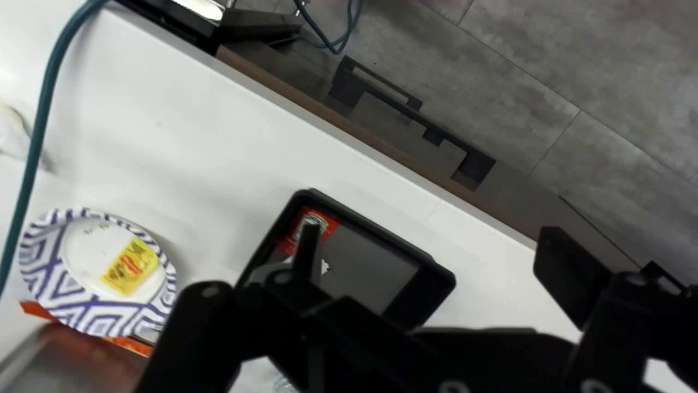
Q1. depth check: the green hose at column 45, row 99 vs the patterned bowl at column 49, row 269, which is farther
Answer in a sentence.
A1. Out of the green hose at column 45, row 99 and the patterned bowl at column 49, row 269, the one further from the camera is the patterned bowl.

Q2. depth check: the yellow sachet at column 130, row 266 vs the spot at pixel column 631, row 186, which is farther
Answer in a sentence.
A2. Out of the yellow sachet at column 130, row 266 and the spot at pixel column 631, row 186, the one further from the camera is the spot at pixel column 631, row 186.

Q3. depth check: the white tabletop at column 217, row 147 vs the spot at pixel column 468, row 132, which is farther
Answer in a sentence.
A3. Out of the white tabletop at column 217, row 147 and the spot at pixel column 468, row 132, the one further from the camera is the spot at pixel column 468, row 132.

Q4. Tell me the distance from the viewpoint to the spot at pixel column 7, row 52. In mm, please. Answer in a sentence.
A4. From where the picture was taken, the spot at pixel column 7, row 52 is about 339 mm away.

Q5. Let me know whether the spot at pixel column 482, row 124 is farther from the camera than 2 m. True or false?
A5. False.

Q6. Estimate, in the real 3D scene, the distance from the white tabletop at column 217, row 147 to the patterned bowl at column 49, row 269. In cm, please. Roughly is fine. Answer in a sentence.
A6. The estimated distance from the patterned bowl at column 49, row 269 to the white tabletop at column 217, row 147 is 21 cm.

